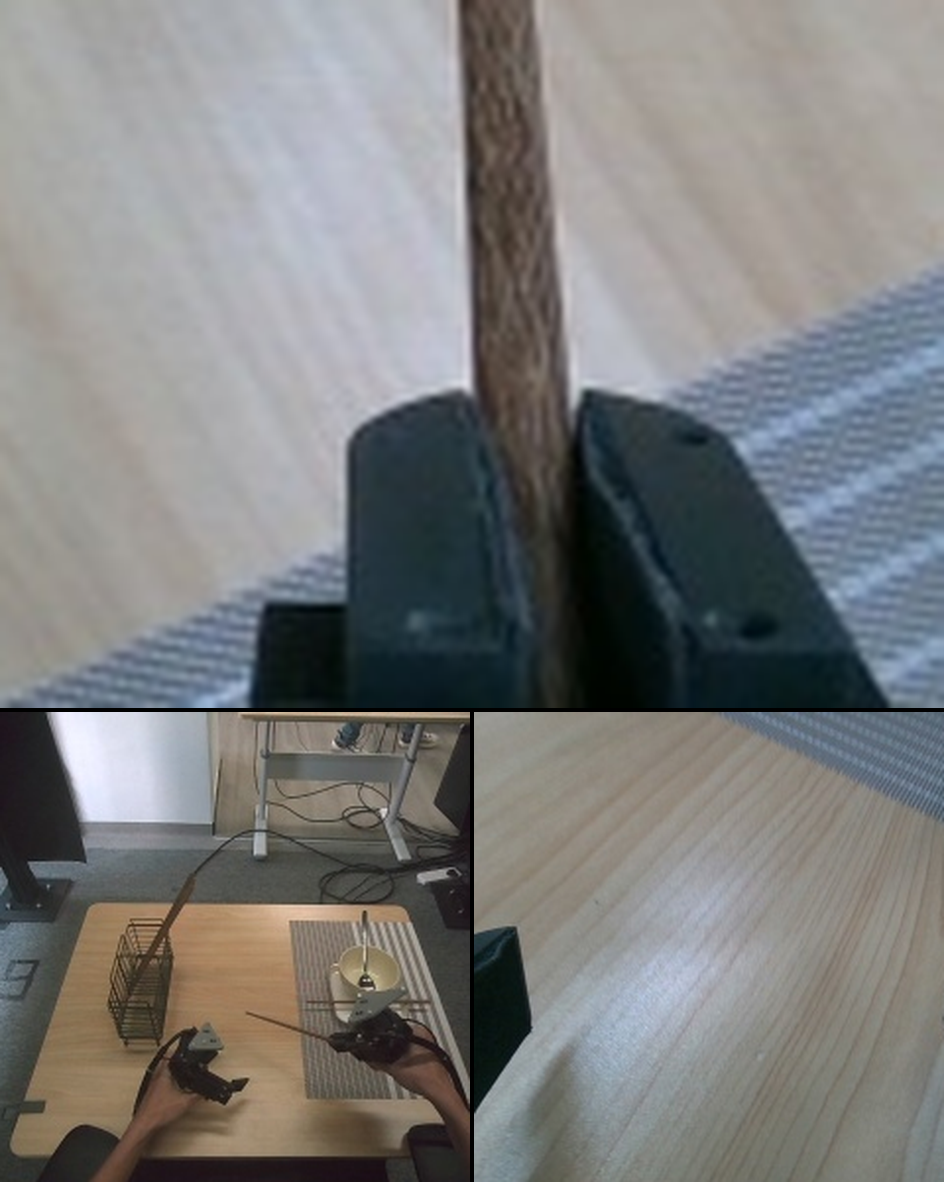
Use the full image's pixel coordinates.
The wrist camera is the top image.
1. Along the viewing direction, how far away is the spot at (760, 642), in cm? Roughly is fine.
About 8 cm.
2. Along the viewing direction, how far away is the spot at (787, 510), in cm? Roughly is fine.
About 22 cm.
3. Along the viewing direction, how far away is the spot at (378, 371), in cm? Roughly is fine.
About 23 cm.
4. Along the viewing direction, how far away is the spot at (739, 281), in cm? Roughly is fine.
About 24 cm.
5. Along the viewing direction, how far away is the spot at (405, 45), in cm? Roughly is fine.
About 25 cm.
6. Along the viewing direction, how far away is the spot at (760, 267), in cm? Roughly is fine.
About 24 cm.
